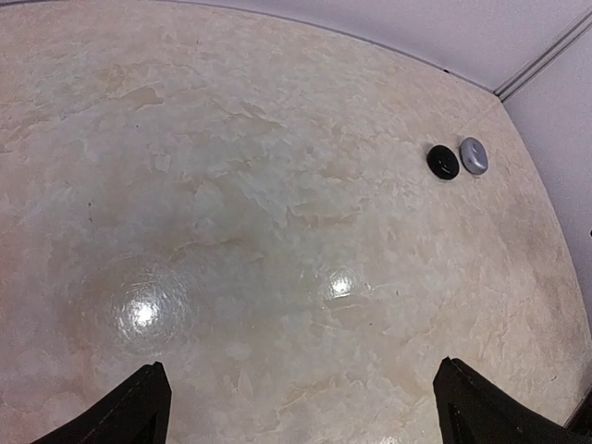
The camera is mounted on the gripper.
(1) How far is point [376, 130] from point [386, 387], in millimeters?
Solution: 289 millimeters
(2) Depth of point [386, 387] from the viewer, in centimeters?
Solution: 25.4 centimeters
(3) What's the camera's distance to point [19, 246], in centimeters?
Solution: 18.1 centimeters
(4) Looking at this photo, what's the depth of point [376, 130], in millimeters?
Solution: 385 millimeters
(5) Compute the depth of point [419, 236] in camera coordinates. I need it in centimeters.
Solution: 34.2 centimeters
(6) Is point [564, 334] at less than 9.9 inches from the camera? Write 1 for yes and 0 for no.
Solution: 0
